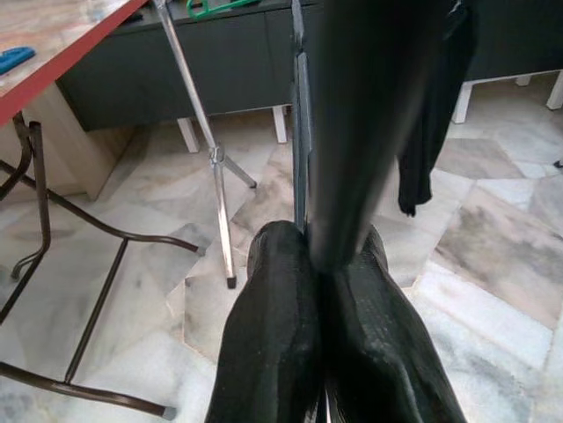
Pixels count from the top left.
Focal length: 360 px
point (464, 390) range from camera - 0.748 m.
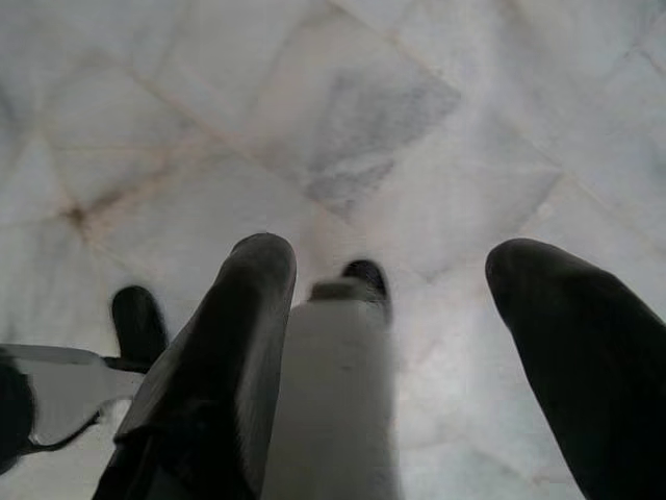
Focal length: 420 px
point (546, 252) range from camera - 0.085 m.
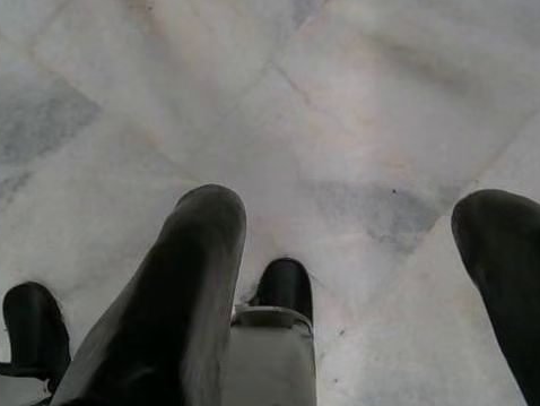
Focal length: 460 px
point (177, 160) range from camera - 0.625 m.
